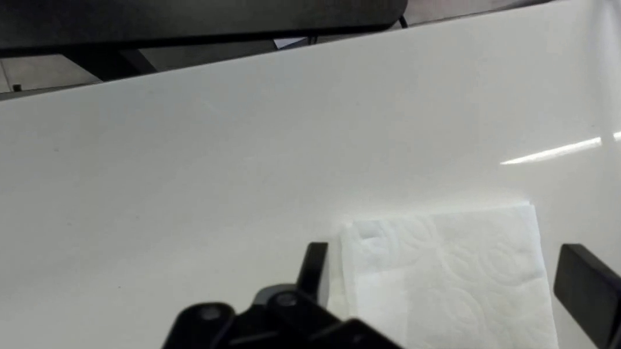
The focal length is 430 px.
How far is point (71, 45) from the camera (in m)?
0.232
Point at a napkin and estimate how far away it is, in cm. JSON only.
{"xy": [468, 272], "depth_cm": 25.3}
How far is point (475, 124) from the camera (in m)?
0.256
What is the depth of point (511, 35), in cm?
25.8
